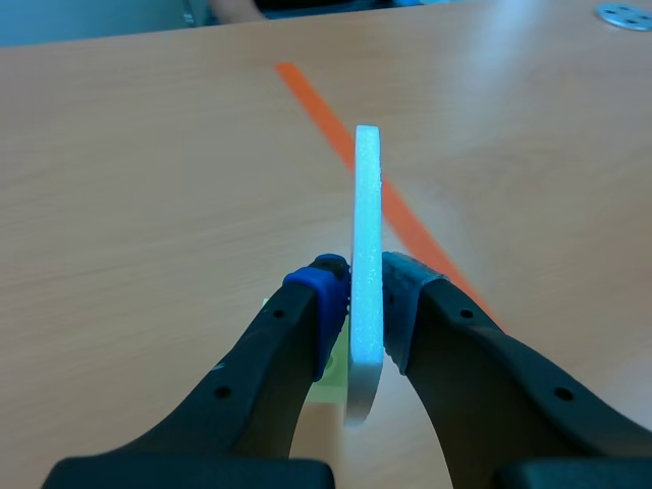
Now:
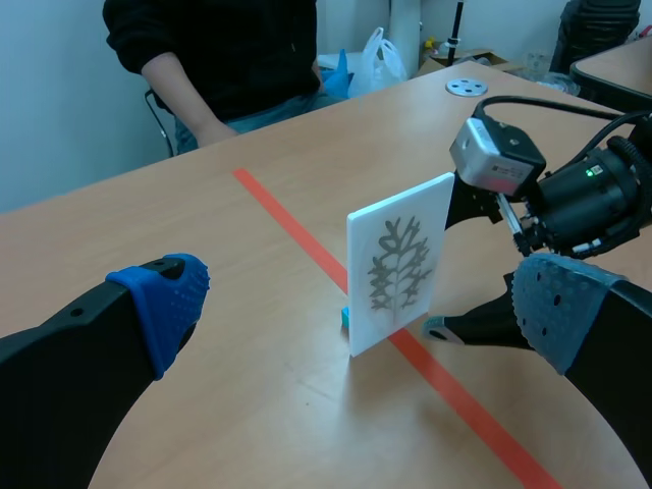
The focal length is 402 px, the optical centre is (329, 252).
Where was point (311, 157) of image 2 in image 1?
[398, 68]
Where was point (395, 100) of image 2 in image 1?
[522, 15]
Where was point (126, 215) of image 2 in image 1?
[95, 98]
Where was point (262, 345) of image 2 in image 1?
hidden
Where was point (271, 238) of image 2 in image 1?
[326, 182]
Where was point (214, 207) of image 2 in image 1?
[238, 112]
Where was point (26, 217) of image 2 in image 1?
out of view
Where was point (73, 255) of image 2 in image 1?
out of view
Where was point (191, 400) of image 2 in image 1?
out of view
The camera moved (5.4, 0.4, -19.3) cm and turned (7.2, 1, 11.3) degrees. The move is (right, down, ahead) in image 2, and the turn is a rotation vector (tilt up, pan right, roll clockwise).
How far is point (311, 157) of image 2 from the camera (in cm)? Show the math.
In image 1: (398, 68)
Lens distortion: small
Corrected for the turn = (398, 68) rotated by (-7.2, -1, -11.3) degrees = (357, 118)
Disparity in x = 357 - 311 = 46 px
Pixels from centre = 357 - 329 = 28 px
Depth = (focal length * move right - pixels from centre * move ahead) / disparity = (402 * 5.4 - 28 * (-19.3)) / 46 = (2170.8 - (-540.4)) / 46 = 2711.2 / 46 = 58.9 cm
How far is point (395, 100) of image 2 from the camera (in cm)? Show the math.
In image 1: (522, 15)
Lens distortion: small
Corrected for the turn = (522, 15) rotated by (-7.2, -1, -11.3) degrees = (459, 51)
Disparity in x = 459 - 395 = 64 px
Pixels from centre = 459 - 329 = 130 px
Depth = (focal length * move right - pixels from centre * move ahead) / disparity = (402 * 5.4 - 130 * (-19.3)) / 64 = (2170.8 - (-2509)) / 64 = 4679.8 / 64 = 73.1 cm
